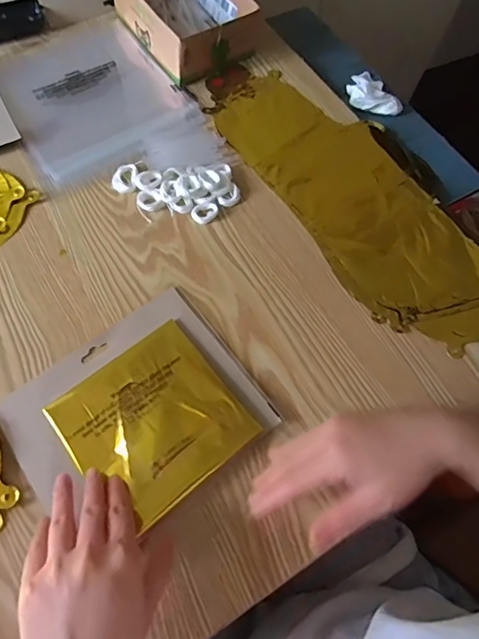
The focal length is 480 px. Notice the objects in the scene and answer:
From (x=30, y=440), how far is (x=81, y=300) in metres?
0.13

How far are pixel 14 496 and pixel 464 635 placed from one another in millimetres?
317

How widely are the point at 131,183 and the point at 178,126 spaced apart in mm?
112

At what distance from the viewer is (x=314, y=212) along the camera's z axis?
1.790ft

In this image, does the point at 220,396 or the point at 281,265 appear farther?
the point at 281,265

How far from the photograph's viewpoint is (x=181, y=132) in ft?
1.85

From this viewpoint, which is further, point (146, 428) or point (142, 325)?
point (142, 325)

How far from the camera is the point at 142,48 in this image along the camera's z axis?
612 millimetres

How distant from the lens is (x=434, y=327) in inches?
19.57

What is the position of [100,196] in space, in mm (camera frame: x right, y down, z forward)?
(-157, -140, 521)

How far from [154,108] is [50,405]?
381 mm

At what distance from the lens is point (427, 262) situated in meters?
0.53

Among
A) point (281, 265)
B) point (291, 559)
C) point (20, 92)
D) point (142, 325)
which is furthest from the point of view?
point (20, 92)

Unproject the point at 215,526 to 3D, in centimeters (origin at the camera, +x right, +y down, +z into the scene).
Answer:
(-2.0, 16.0, 41.1)

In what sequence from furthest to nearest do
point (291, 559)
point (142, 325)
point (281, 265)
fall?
1. point (281, 265)
2. point (142, 325)
3. point (291, 559)

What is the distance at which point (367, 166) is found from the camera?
1.803 feet

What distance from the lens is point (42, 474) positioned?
40.6 centimetres

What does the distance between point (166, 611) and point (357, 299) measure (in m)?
0.32

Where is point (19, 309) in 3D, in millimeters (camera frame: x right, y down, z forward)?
(-215, -12, 464)

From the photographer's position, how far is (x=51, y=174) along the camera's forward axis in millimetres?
523

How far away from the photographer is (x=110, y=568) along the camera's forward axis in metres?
0.32

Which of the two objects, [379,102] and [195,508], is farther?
[379,102]

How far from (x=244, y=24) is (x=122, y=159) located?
25.9 cm
